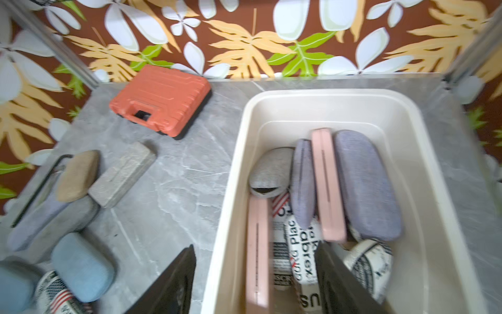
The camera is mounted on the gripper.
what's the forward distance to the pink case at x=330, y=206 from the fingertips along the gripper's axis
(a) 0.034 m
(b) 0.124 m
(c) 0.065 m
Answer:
b
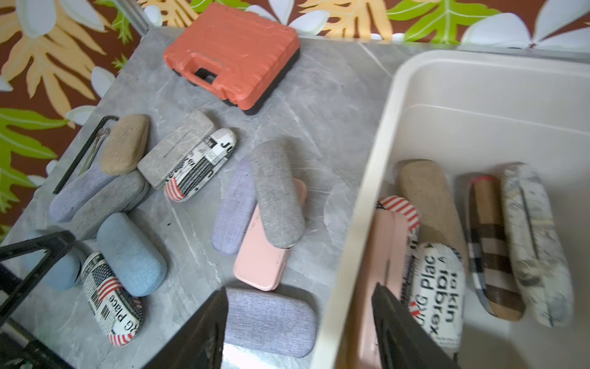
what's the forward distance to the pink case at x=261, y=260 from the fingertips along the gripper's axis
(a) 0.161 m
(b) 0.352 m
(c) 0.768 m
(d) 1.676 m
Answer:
a
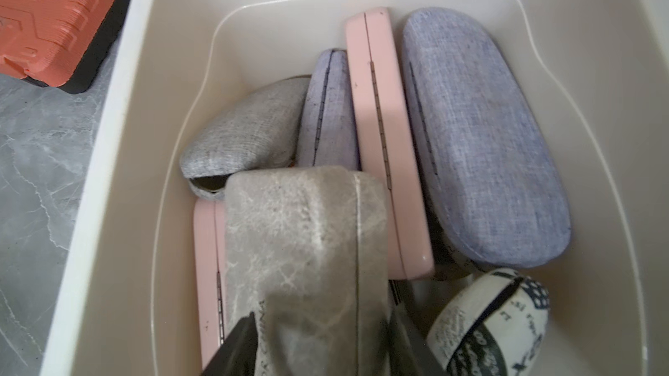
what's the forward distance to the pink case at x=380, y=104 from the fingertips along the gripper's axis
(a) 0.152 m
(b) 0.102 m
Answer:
b
